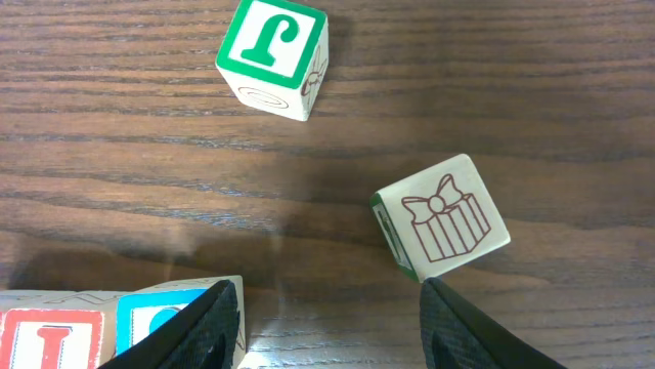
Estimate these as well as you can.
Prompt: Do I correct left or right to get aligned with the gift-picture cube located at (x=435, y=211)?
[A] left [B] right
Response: [B]

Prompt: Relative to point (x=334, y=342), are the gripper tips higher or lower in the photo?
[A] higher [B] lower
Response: [A]

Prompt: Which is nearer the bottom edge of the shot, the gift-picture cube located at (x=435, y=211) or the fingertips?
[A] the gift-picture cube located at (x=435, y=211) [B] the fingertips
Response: [B]

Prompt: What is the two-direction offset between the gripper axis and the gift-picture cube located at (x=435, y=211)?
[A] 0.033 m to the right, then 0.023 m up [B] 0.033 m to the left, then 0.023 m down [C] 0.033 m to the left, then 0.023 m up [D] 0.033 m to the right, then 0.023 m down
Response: [A]

